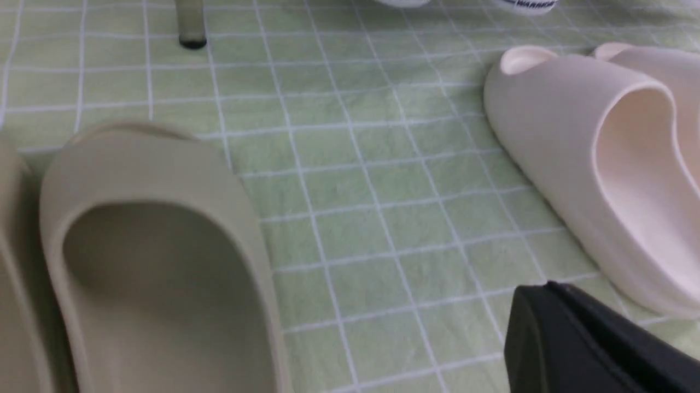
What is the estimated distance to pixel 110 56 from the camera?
1.266ft

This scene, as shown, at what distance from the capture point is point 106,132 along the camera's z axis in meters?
0.33

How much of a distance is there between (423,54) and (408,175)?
151mm

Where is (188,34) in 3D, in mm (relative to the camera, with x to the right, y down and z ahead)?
(-134, -139, 407)

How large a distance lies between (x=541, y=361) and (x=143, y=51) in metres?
0.40

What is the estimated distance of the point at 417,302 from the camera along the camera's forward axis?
0.30 meters

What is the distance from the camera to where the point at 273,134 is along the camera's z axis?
14.48 inches

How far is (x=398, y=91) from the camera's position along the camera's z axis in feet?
1.39

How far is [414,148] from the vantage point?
15.19 inches

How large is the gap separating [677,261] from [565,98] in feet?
0.45

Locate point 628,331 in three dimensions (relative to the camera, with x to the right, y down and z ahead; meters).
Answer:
(0.051, 0.024, 0.092)

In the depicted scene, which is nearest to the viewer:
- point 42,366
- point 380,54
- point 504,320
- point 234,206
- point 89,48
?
point 42,366

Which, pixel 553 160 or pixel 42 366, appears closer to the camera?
pixel 42 366

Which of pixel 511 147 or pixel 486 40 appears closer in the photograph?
pixel 511 147

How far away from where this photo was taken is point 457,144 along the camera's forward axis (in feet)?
1.30

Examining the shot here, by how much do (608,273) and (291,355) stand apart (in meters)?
0.22

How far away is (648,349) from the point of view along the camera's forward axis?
87 millimetres

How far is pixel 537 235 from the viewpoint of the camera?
35.5cm

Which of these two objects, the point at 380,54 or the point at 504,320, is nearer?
the point at 504,320

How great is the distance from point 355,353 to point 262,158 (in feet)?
0.50

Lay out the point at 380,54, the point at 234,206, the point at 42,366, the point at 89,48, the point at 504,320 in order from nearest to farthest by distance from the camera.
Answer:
the point at 42,366
the point at 234,206
the point at 504,320
the point at 89,48
the point at 380,54

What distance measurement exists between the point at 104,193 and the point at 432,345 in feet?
0.63

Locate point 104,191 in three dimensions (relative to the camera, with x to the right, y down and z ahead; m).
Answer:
(-0.110, -0.005, 0.220)
